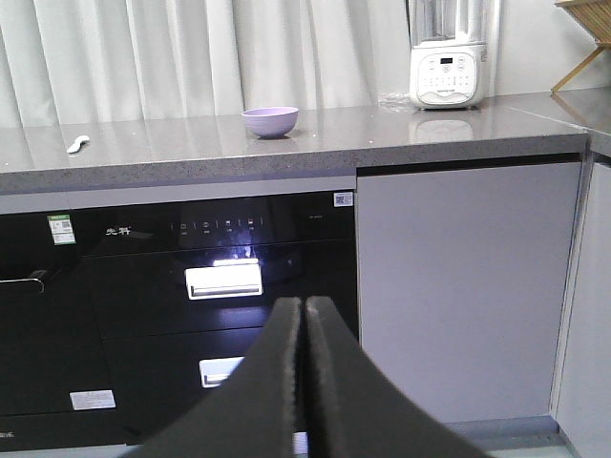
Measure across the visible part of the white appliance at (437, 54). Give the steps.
Actual size ≈ 18.8 cm
Edges: (411, 54), (486, 54)
Size in the image = 486 - 411 = 75 px
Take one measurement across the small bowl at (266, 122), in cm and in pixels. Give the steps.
Actual size ≈ 11.4 cm
Edges: (244, 122), (295, 122)
Size in the image = 295 - 244 = 51 px
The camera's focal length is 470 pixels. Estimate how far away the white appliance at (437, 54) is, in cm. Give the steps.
Distance = focal length * actual size / size in the image = 470 * 18.8 / 75 = 117.8 cm
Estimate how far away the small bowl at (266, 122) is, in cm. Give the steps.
Distance = focal length * actual size / size in the image = 470 * 11.4 / 51 = 105.1 cm
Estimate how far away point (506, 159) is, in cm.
95.9
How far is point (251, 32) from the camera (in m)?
1.481
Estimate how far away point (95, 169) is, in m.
0.936
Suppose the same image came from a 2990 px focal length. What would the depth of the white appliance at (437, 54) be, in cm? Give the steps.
Distance = focal length * actual size / size in the image = 2990 * 18.8 / 75 = 749.5 cm
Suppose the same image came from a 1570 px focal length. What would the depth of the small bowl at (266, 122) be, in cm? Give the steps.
Distance = focal length * actual size / size in the image = 1570 * 11.4 / 51 = 350.9 cm
